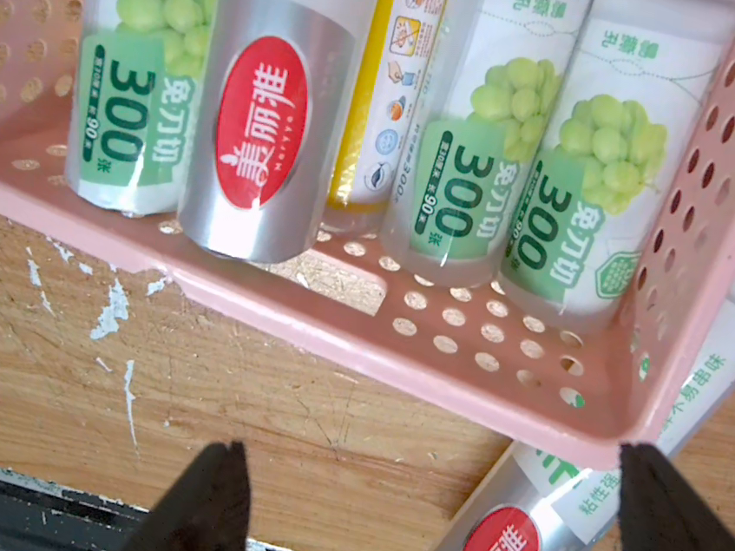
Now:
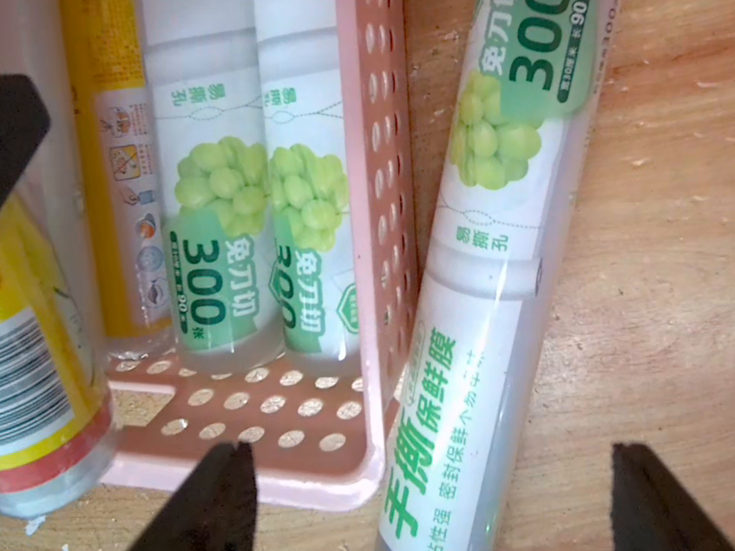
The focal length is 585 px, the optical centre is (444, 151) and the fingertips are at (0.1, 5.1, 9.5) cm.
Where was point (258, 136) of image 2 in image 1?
[565, 67]
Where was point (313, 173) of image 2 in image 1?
[637, 135]
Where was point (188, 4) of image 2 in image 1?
out of view
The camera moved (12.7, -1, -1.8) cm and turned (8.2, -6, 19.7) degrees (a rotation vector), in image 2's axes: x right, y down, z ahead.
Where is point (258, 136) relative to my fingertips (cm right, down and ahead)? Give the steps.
Same point in image 1: (565, 67)
Lens distortion: small
Corrected for the turn = (565, 67) rotated by (-8.2, 6, -19.7) degrees = (605, 102)
Disparity in x = 605 − 258 = 347 px
Pixels from centre = 605 − 444 = 161 px
Depth = (focal length × move right − pixels from centre × move ahead) / disparity = (585 × 12.7 − 161 × (-1.8)) / 347 = (7429.5 − (-289.8)) / 347 = 7719.3 / 347 = 22.2 cm
Right of the camera = (x − centre x) × depth / focal length = (258 − 444) × 22.2 / 585 = -7.1 cm
Down from the camera = (y − centre y) × depth / focal length = (136 − 151) × 22.2 / 585 = -0.6 cm
From the fingertips = (right, down, depth) − fingertips = (-7.1, -0.6, 22.2) − (0.1, 5.1, 9.5) = (-7.2, -5.7, 12.7) cm
Is that point where the fingertips would close? no
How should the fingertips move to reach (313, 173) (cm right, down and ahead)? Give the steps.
Same point in image 1: (637, 135)
Lens distortion: small
Corrected for the turn = (637, 135) rotated by (-8.2, 6, -19.7) degrees = (703, 141)
Disparity in x = 703 − 313 = 390 px
Pixels from centre = 703 − 444 = 259 px
Depth = (focal length × move right − pixels from centre × move ahead) / disparity = (585 × 12.7 − 259 × (-1.8)) / 390 = (7429.5 − (-466.2)) / 390 = 7895.7 / 390 = 20.2 cm
Right of the camera = (x − centre x) × depth / focal length = (313 − 444) × 20.2 / 585 = -4.5 cm
Down from the camera = (y − centre y) × depth / focal length = (173 − 151) × 20.2 / 585 = 0.8 cm
From the fingertips = (right, down, depth) − fingertips = (-4.5, 0.8, 20.2) − (0.1, 5.1, 9.5) = (-4.6, -4.3, 10.7) cm
Is that point where the fingertips would close? no
